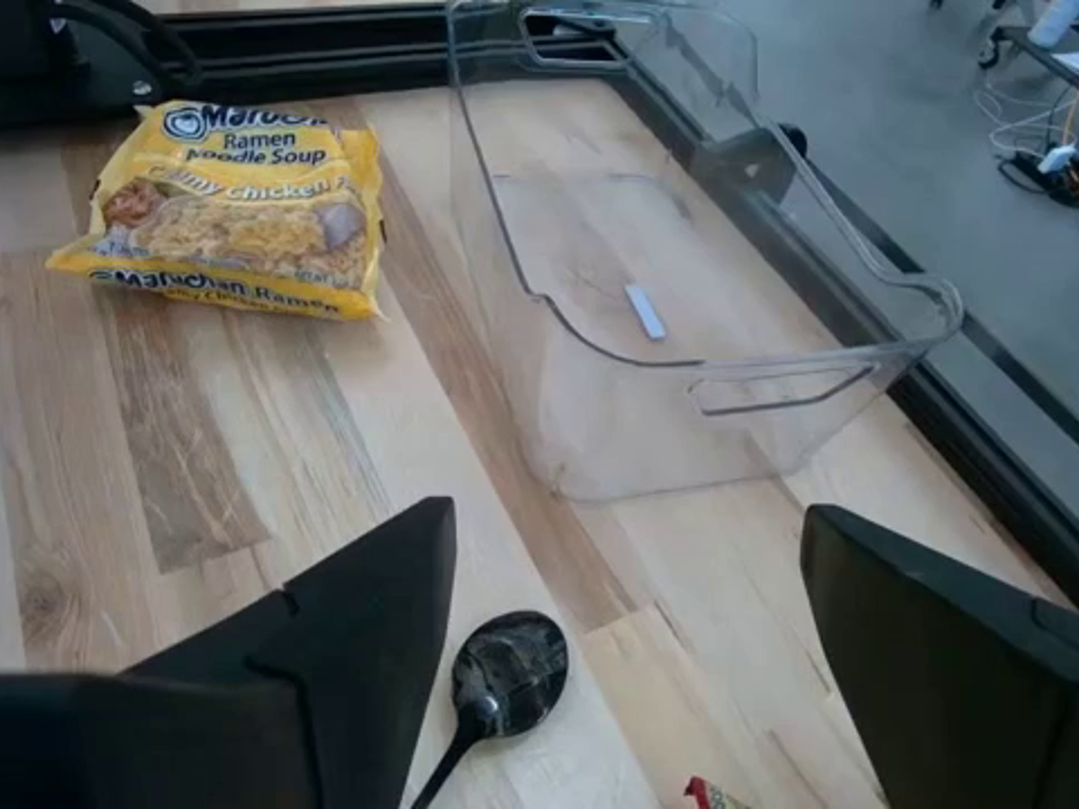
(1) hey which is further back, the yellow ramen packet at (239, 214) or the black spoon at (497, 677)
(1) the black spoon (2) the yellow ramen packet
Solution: 2
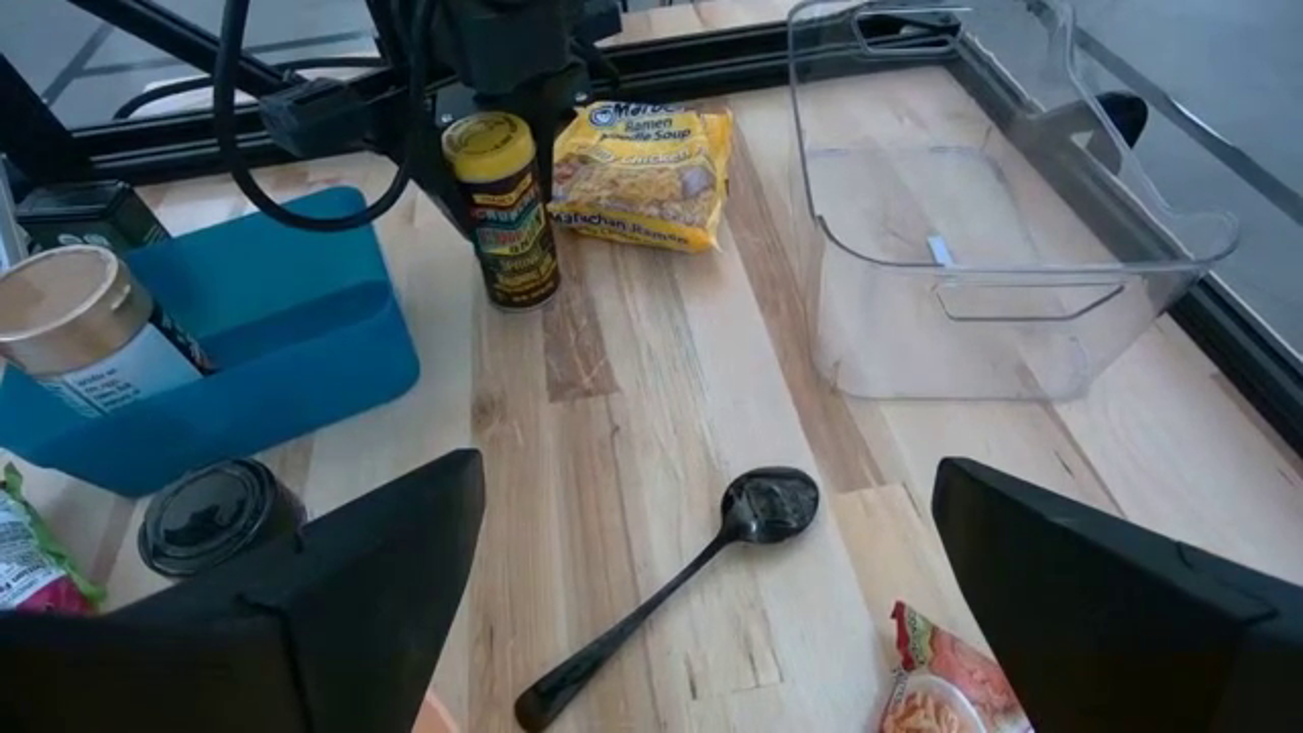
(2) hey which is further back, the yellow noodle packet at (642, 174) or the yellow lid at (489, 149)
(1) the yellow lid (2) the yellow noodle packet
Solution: 2
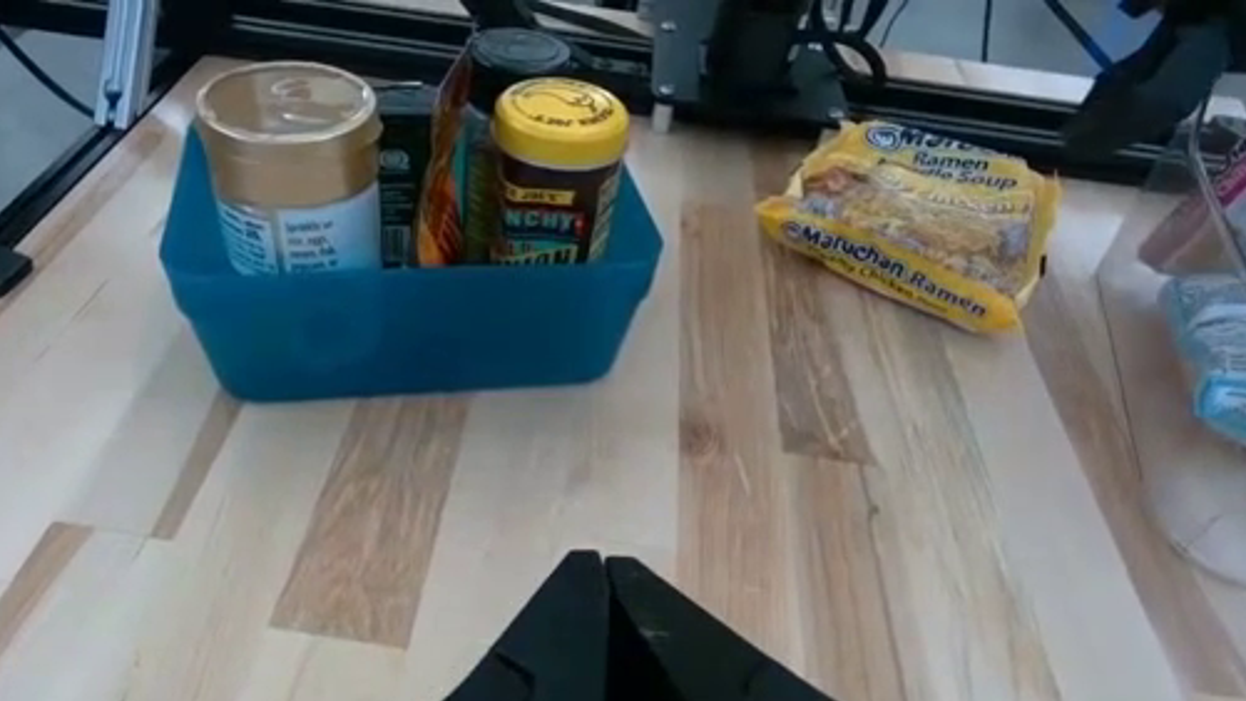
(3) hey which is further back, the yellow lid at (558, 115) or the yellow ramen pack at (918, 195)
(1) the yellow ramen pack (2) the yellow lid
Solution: 1
